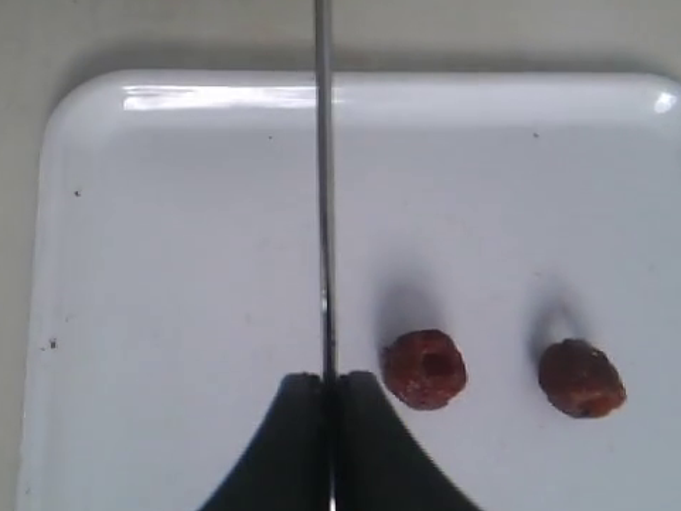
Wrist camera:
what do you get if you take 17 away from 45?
you get 28

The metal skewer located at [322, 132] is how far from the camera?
26.5 centimeters

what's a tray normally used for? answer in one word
carrying

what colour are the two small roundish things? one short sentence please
they're a dark reddish brown.

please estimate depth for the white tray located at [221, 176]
25.4 centimeters

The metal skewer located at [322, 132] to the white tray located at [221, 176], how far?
4.2 centimeters

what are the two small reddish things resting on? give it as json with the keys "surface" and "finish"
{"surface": "tray", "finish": "glossy"}

